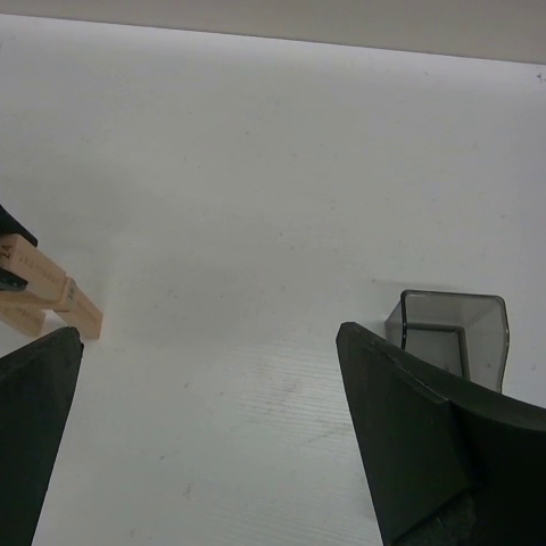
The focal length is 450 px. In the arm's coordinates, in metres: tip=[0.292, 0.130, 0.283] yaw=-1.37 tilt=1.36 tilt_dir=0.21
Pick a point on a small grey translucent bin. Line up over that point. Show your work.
Small grey translucent bin: at (449, 332)
Spot straight below the gripper: (240, 442)
Gap right in the picture ≈ 0.194 m
Gap up in the picture ≈ 0.090 m
Picture right, in the arm's axes = (cos(yaw), sin(yaw)) = (cos(-1.37), sin(-1.37)) = (0.199, -0.980)
Picture up, in the arm's axes = (-sin(yaw), cos(yaw)) = (0.980, 0.199)
Move = gap right * picture right + gap up * picture up = 0.194 * (0.199, -0.980) + 0.090 * (0.980, 0.199) = (0.127, -0.172) m
Goal = tip + move = (0.292, 0.130) + (0.127, -0.172) = (0.419, -0.042) m
Length of the move = sqrt(0.127^2 + (-0.172)^2) = 0.214 m
Already lined up (within 0.02 m)? 0.214 >= 0.02, so no
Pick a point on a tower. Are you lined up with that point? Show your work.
Tower: at (40, 296)
Spot straight below the gripper: (240, 442)
Gap right in the picture ≈ -0.143 m
Gap up in the picture ≈ 0.091 m
Picture right, in the arm's axes = (cos(yaw), sin(yaw)) = (cos(-1.37), sin(-1.37)) = (0.199, -0.980)
Picture up, in the arm's axes = (-sin(yaw), cos(yaw)) = (0.980, 0.199)
Move = gap right * picture right + gap up * picture up = -0.143 * (0.199, -0.980) + 0.091 * (0.980, 0.199) = (0.061, 0.158) m
Goal = tip + move = (0.292, 0.130) + (0.061, 0.158) = (0.353, 0.288) m
Length of the move = sqrt(0.061^2 + 0.158^2) = 0.169 m
Lined up (within 0.02 m)? 0.169 >= 0.02, so no
